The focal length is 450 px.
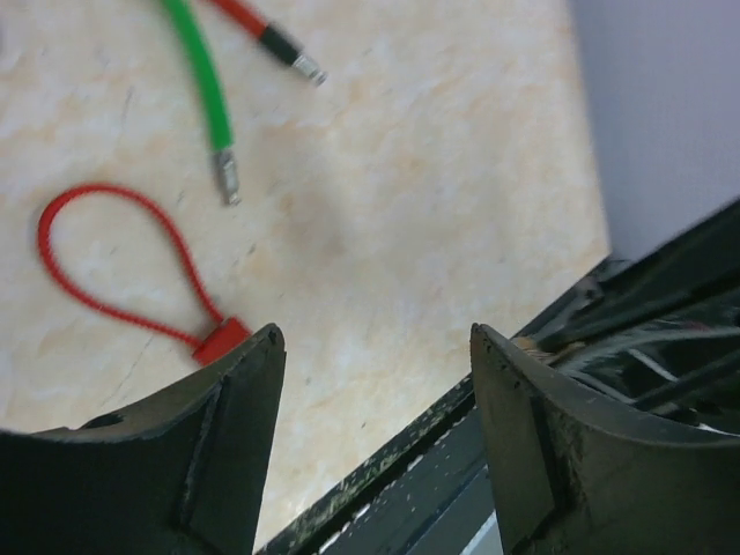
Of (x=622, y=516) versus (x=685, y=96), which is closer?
(x=622, y=516)

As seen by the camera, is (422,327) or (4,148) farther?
(422,327)

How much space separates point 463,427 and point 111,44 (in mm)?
402

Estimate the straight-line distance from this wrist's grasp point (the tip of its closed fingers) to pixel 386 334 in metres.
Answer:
0.23

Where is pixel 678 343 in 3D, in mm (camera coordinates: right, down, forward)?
(128, 28, 189)

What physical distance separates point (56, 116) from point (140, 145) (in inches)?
1.56

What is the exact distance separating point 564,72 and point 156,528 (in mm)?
667

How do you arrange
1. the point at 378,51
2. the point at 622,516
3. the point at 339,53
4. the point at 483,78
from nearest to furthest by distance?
the point at 622,516, the point at 339,53, the point at 378,51, the point at 483,78

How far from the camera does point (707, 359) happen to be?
7.54 inches

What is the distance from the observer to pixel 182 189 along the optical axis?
0.869 ft

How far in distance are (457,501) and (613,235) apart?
49.8 centimetres

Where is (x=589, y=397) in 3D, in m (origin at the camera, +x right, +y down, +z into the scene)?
(0.041, 0.023, 0.087)

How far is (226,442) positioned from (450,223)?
0.36 meters

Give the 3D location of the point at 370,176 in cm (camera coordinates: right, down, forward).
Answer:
(-0.4, -8.2, 36.3)

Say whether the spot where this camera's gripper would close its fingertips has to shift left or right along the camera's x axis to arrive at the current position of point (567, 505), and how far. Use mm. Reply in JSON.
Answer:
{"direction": "right", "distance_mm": 30}

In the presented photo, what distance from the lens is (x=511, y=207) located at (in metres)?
0.50

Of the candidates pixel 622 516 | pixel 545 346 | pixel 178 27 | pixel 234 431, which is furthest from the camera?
pixel 178 27

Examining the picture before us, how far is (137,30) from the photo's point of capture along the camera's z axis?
0.25m

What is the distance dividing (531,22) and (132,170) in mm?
493

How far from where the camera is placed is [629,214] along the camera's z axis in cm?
68.2

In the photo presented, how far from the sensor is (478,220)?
1.504 ft

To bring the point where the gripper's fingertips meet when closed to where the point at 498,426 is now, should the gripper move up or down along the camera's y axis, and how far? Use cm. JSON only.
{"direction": "down", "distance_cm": 1.9}

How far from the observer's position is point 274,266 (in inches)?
12.02

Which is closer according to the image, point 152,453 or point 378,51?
point 152,453

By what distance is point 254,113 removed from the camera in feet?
0.97

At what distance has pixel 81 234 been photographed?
0.757 feet

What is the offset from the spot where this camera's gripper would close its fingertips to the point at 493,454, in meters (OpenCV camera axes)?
(0.031, 0.028, -0.028)
